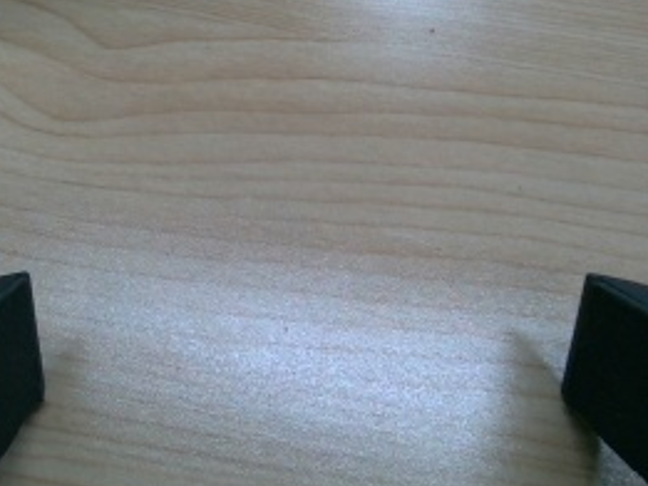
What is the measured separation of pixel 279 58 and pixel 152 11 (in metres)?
0.05

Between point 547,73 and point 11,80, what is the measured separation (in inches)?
6.79

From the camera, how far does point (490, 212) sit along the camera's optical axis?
0.16 meters

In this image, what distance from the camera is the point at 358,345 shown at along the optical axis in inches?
5.22

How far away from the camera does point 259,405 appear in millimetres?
122

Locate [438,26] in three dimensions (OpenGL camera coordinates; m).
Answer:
(0.038, 0.074, -0.193)

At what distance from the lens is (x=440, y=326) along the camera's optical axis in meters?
0.14

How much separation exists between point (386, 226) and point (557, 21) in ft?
0.35

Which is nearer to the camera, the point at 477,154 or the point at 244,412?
the point at 244,412

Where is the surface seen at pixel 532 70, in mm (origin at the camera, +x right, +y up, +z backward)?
(67, 56, -187)

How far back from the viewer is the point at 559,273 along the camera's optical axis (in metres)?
0.15

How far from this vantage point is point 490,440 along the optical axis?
0.12 meters

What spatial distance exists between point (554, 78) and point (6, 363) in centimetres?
17.9

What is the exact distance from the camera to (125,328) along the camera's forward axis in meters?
0.13

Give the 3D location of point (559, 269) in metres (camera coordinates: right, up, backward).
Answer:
(0.061, -0.007, -0.150)

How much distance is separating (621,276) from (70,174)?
0.498 feet

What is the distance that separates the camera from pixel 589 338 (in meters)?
0.10

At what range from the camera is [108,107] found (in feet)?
0.53

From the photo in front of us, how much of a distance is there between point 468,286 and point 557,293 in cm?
2.3
